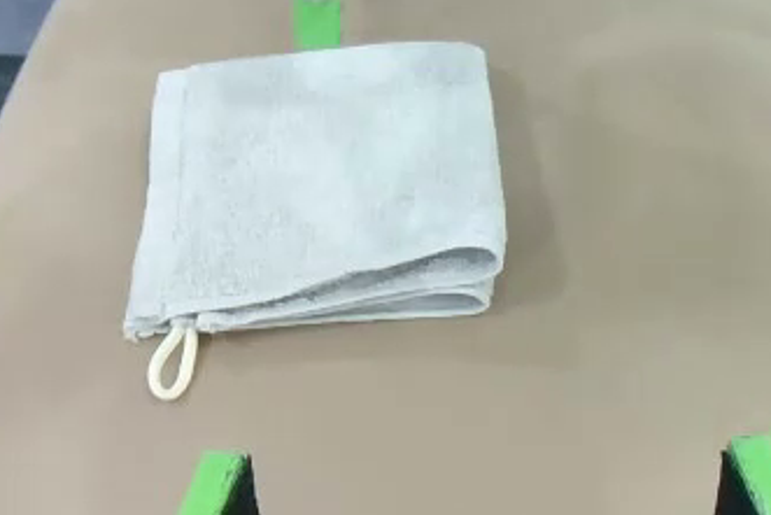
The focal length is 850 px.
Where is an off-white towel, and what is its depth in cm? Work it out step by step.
Position in the image: (322, 189)
Opposite edges: (141, 236), (502, 192)
Size in the image = √((502 - 141)² + (236 - 192)²) = 364 px
True size ≈ 19.0 cm
Distance = focal length × true size / size in the image = 850 × 19.0 / 364 = 44.4 cm
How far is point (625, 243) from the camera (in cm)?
42.1
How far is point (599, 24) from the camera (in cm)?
52.6
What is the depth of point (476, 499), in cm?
33.9
